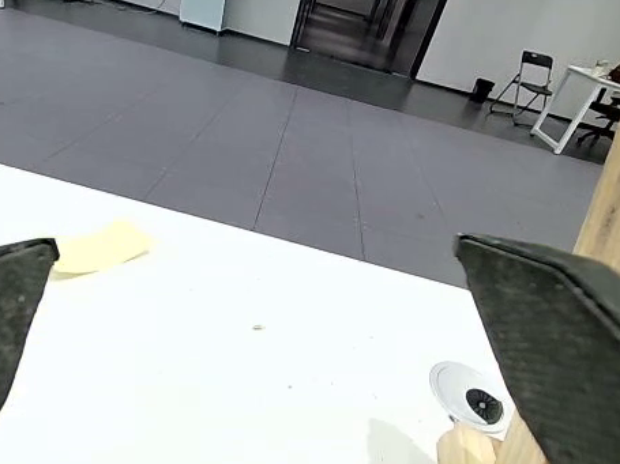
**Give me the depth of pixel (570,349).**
The depth is 6.6cm.

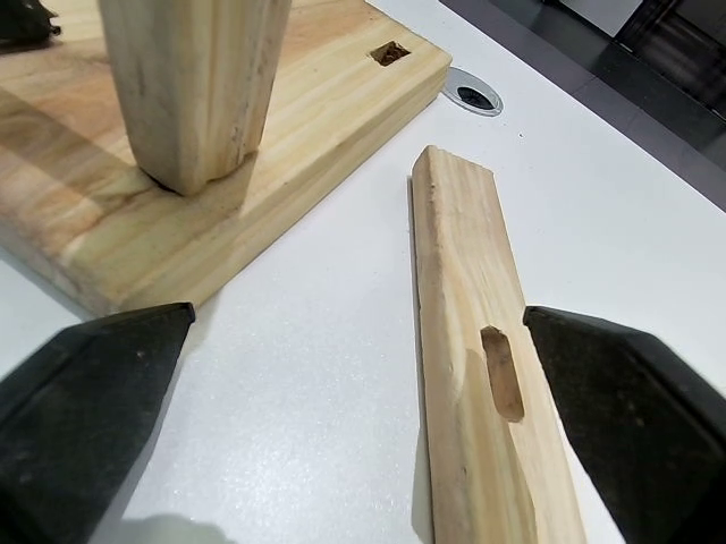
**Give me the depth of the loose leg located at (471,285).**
The depth is 12.7cm.

